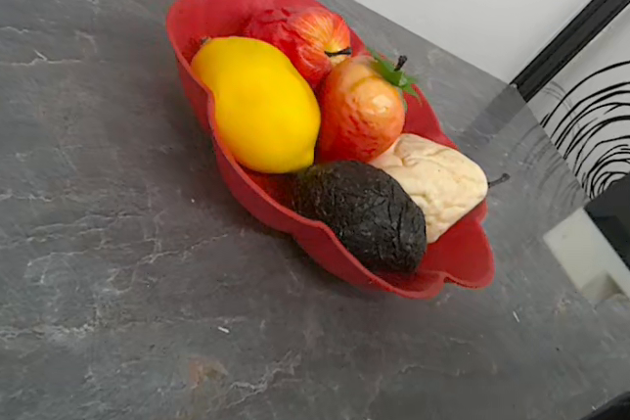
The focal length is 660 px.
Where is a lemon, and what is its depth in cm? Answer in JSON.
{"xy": [268, 117], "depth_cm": 36.3}
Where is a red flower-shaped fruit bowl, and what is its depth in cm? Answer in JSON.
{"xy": [209, 16], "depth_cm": 40.9}
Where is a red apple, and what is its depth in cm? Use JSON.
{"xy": [307, 32], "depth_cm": 41.2}
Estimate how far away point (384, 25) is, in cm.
76.0
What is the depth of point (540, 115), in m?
1.006
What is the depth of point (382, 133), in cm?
38.6
